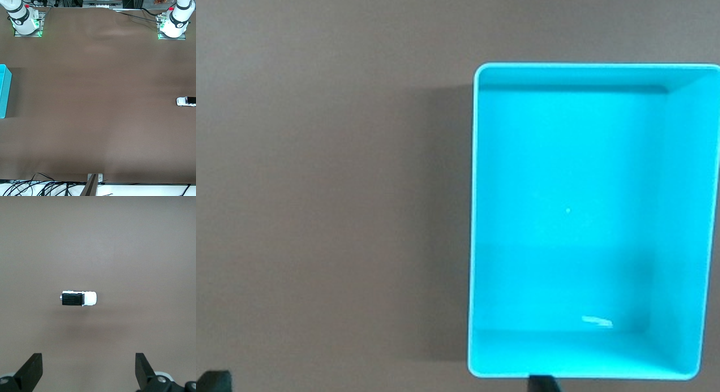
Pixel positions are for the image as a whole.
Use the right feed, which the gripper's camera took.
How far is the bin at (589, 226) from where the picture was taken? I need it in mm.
Looks like 614 mm.
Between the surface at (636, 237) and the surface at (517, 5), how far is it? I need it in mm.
The distance is about 306 mm.
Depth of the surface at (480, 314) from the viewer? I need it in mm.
Looks like 621 mm.
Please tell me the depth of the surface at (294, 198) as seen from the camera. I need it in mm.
589 mm, roughly.
